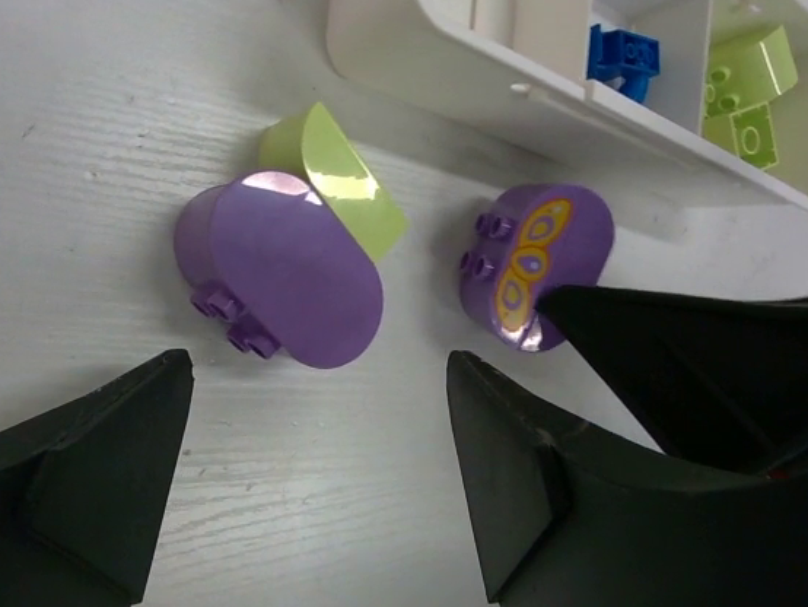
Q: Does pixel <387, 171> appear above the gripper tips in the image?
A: yes
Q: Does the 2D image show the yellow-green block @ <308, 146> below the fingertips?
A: no
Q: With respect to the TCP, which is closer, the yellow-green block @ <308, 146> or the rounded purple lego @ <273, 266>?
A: the rounded purple lego
